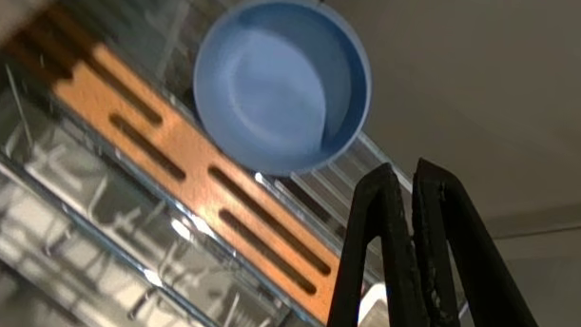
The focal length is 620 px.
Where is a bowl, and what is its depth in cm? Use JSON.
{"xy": [280, 84], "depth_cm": 44.2}
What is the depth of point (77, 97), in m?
0.40
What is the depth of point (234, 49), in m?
0.44
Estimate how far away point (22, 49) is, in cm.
40.5
